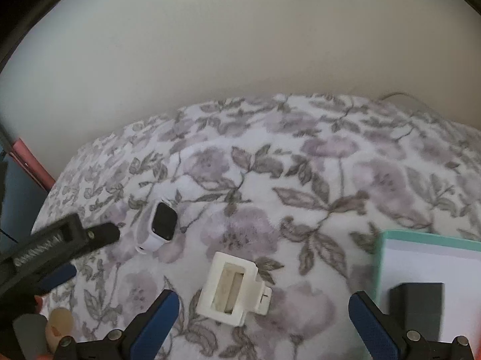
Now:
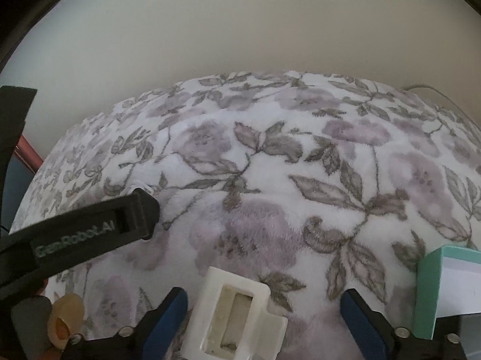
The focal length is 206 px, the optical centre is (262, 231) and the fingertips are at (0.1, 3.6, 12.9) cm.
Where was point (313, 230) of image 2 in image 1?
[287, 226]
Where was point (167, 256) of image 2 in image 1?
[185, 251]
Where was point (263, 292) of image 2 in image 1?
[252, 268]
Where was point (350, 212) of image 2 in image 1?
[316, 212]
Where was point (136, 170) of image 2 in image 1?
[156, 187]
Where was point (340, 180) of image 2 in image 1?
[312, 188]
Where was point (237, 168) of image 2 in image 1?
[234, 184]
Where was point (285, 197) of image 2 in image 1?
[269, 204]
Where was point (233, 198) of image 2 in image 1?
[231, 207]
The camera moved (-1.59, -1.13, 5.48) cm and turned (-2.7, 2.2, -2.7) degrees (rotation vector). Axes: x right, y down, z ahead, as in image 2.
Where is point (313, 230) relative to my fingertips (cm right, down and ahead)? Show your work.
Same point in image 1: (287, 226)
Lens distortion: small
Without the rotation = (287, 226) rotated by (2.7, -2.2, 2.7) degrees = (279, 217)
Parallax in x = 279 - 313 = -34 px
Pixels from centre = 279 - 262 = 17 px
Depth = (focal length * move right - pixels from centre * move ahead) / parallax = (206 * (-1.59) - 17 * 5.48) / (-34) = (-327.54 - 93.16) / (-34) = -420.7 / (-34) = 12.4 cm
Right of the camera = (x - centre x) * depth / focal length = (313 - 262) * 12.4 / 206 = 3.1 cm
Down from the camera = (y - centre y) * depth / focal length = (230 - 231) * 12.4 / 206 = -0.1 cm
From the fingertips = (right, down, depth) - fingertips = (3.1, -0.1, 12.4) - (0.1, 3.6, 12.9) = (3.0, -3.7, -0.5) cm
Between the fingers? no
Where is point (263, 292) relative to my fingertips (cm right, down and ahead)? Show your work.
Same point in image 1: (252, 268)
Lens distortion: small
Without the rotation = (252, 268) rotated by (2.7, -2.2, 2.7) degrees = (243, 257)
Parallax in y = 257 - 292 = -35 px
Pixels from centre = 257 - 231 = 26 px
Depth = (focal length * move down - pixels from centre * move ahead) / parallax = (206 * (-1.13) - 26 * 5.48) / (-35) = (-232.78 - 142.48) / (-35) = -375.26 / (-35) = 10.7 cm
Right of the camera = (x - centre x) * depth / focal length = (263 - 262) * 10.7 / 206 = 0.1 cm
Down from the camera = (y - centre y) * depth / focal length = (292 - 231) * 10.7 / 206 = 3.2 cm
From the fingertips = (right, down, depth) - fingertips = (0.1, 3.2, 10.7) - (0.1, 3.6, 12.9) = (0.0, -0.4, -2.2) cm
Between the fingers? yes
